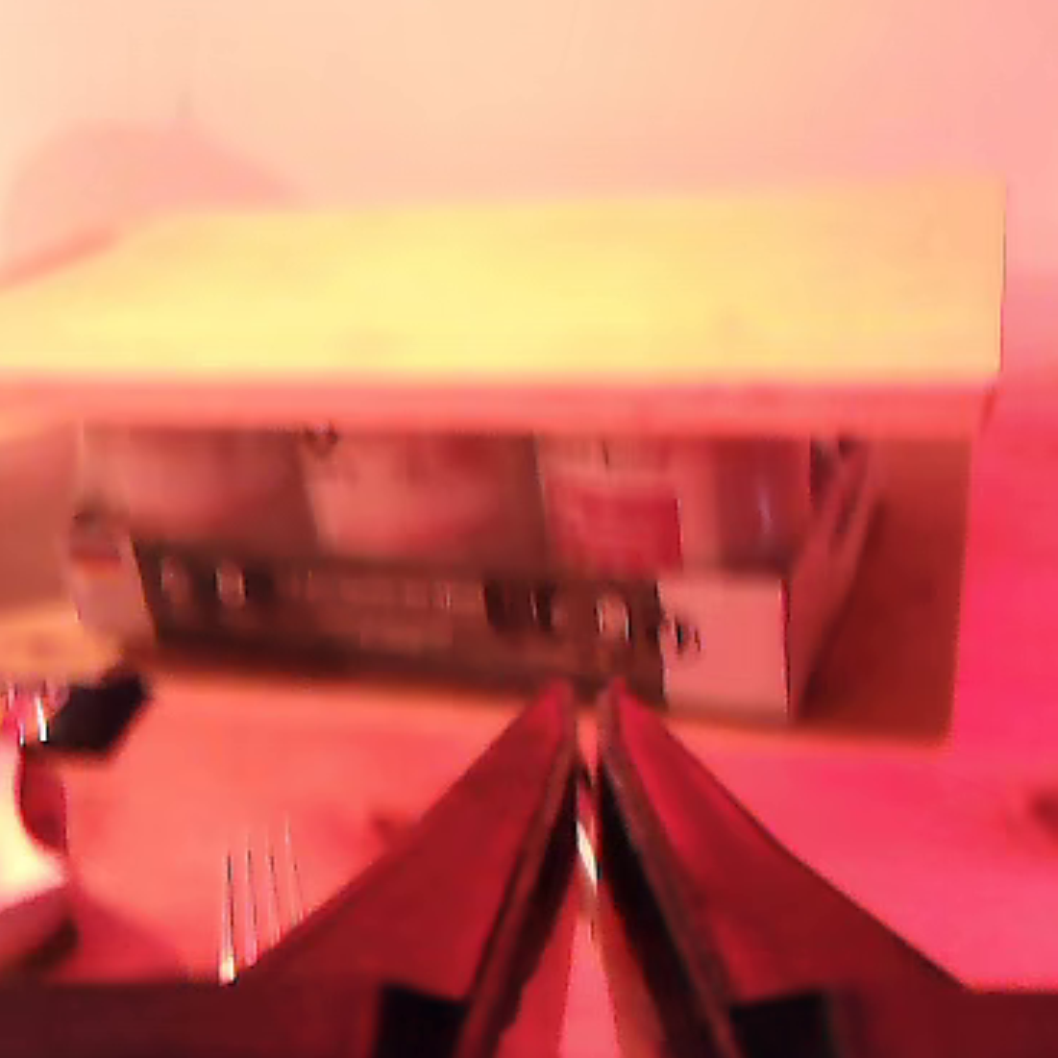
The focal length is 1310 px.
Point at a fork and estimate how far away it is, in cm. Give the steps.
Pixel: (272, 886)
Edge pixels: (223, 902), (304, 902)
Size in pixels = 304 − 223 = 81 px
True size ≈ 2.6 cm
Depth = focal length × true size ÷ size in pixels = 1310 × 2.6 ÷ 81 = 42.0 cm
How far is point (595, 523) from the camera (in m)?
0.47
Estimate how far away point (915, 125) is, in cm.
75.4
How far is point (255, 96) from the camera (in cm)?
85.0
